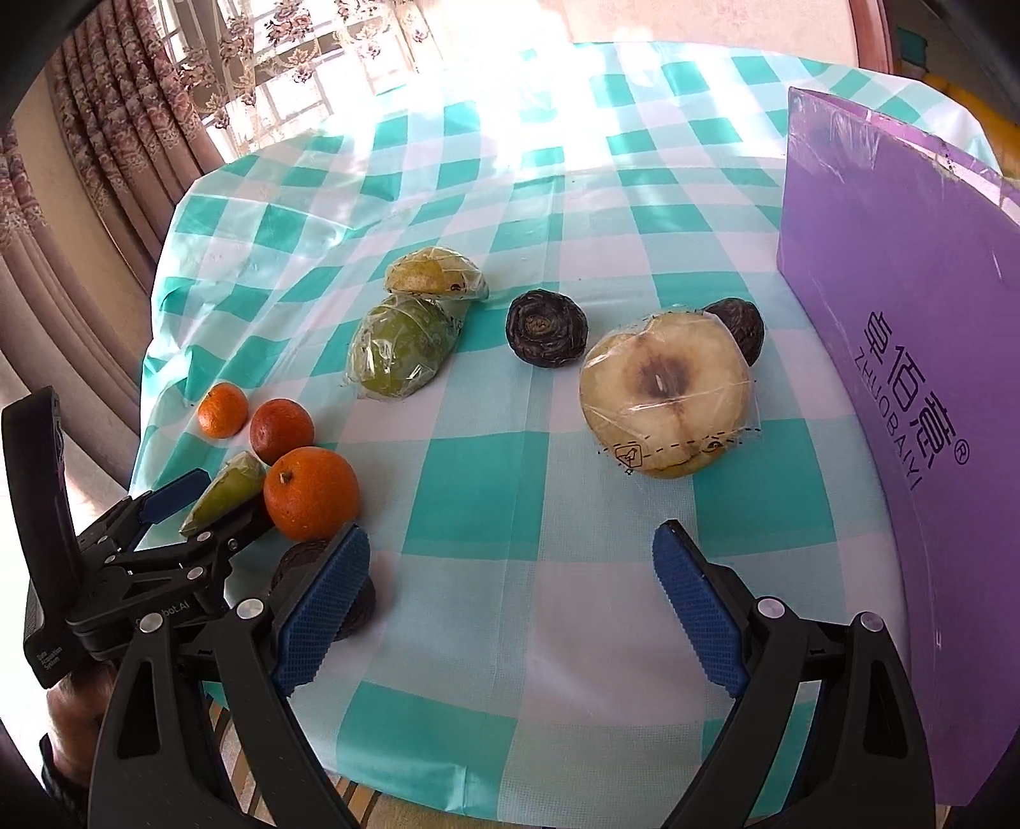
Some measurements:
<question>Is pulling the green fruit near (405, 338) to the left in the photo a way to move it away from the cut fruit near (663, 389)?
[A] yes [B] no</question>
<answer>[A]</answer>
<question>Assuming they are the same real size, which would fill less of this camera's frame, the cut fruit near (663, 389) or the dark wrinkled fruit near (547, 326)?
[A] the dark wrinkled fruit [B] the cut fruit</question>
<answer>[A]</answer>
<question>If a flash went off at the camera, which object would its light reach last, the dark wrinkled fruit near (547, 326) or the cut fruit near (663, 389)?
[A] the cut fruit [B] the dark wrinkled fruit</question>
<answer>[B]</answer>
